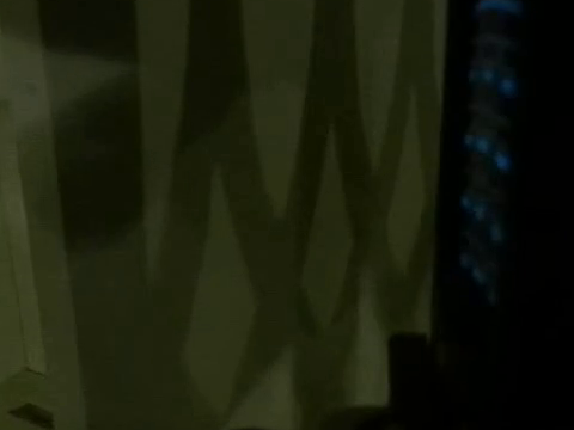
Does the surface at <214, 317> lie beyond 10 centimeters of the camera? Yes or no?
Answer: yes
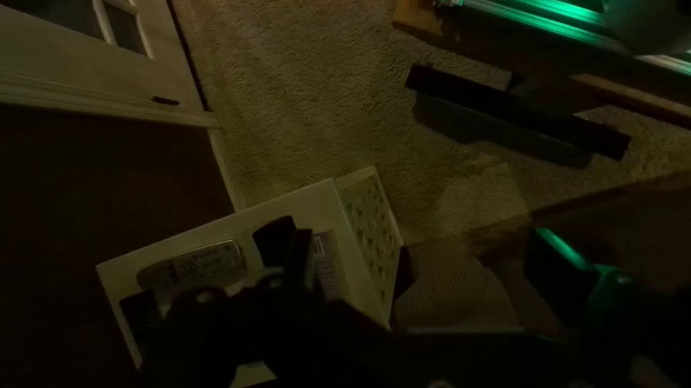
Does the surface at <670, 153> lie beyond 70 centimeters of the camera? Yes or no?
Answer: yes
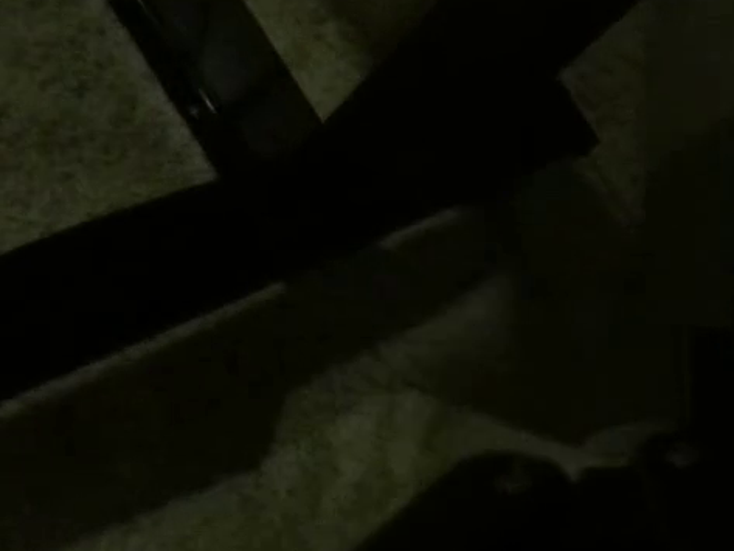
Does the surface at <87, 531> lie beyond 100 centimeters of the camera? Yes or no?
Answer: no
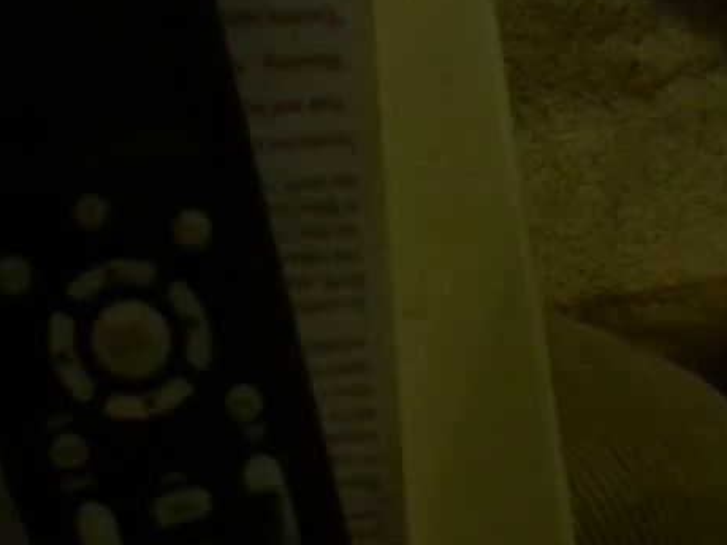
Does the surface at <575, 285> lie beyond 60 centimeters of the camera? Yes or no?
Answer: yes
